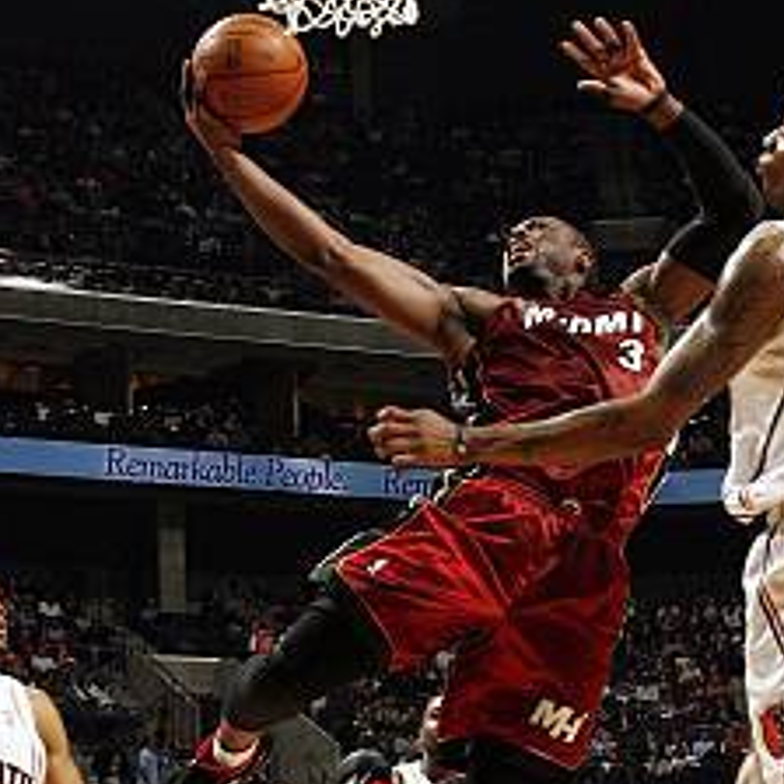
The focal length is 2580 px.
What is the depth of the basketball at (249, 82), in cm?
579.7
